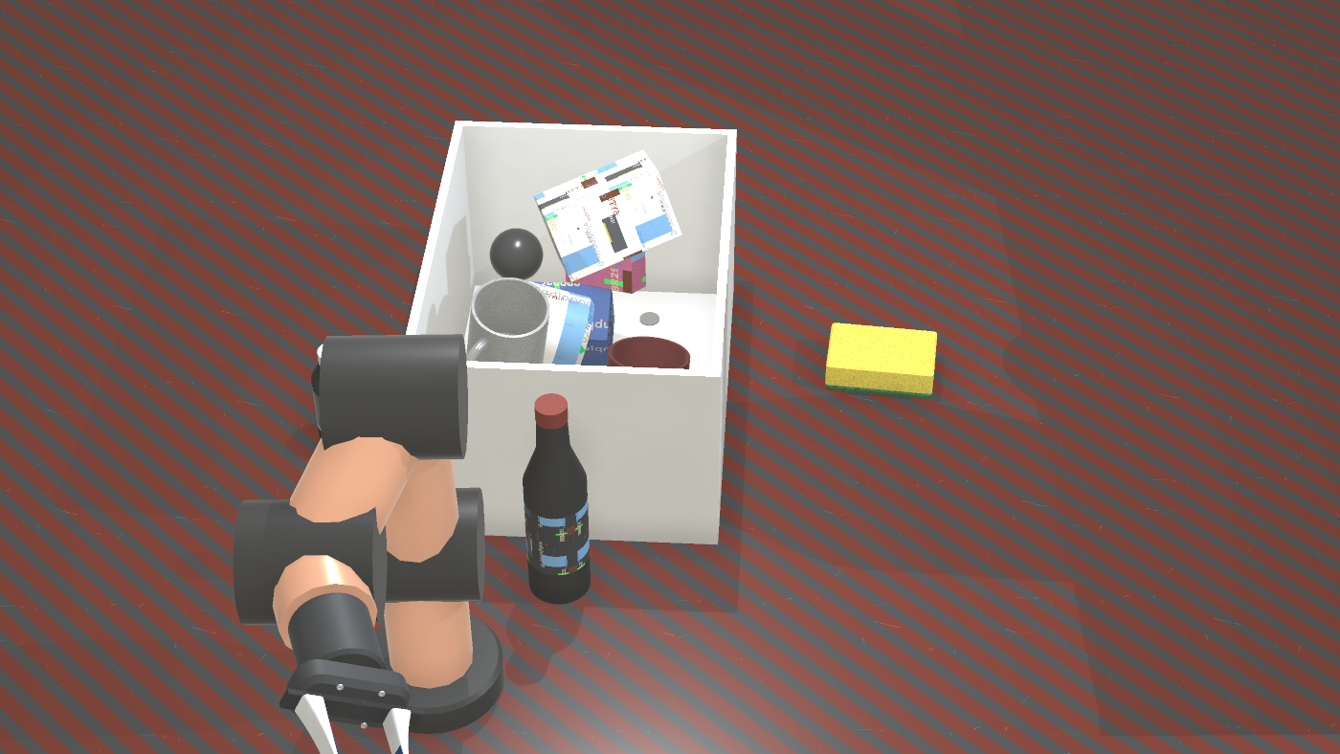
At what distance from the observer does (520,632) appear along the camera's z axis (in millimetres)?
2122

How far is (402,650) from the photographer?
2.000 m

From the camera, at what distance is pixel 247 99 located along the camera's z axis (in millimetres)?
2806

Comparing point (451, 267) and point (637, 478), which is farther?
point (451, 267)

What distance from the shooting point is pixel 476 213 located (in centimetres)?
245.0

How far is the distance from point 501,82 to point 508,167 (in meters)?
0.452

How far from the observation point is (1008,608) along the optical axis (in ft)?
7.038

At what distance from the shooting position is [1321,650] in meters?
2.103

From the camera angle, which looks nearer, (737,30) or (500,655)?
(500,655)

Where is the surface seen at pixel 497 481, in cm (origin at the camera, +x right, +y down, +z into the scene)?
(-16.8, 10.2, 217.2)

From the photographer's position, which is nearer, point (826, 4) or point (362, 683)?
point (362, 683)

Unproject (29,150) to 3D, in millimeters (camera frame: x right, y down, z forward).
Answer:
(-781, -276, 2722)

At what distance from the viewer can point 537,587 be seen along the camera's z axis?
2147mm

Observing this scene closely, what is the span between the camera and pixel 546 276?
2.502 m

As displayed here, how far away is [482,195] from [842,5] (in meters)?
0.751

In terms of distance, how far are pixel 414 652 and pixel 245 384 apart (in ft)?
1.699

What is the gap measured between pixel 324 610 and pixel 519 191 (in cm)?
83.5
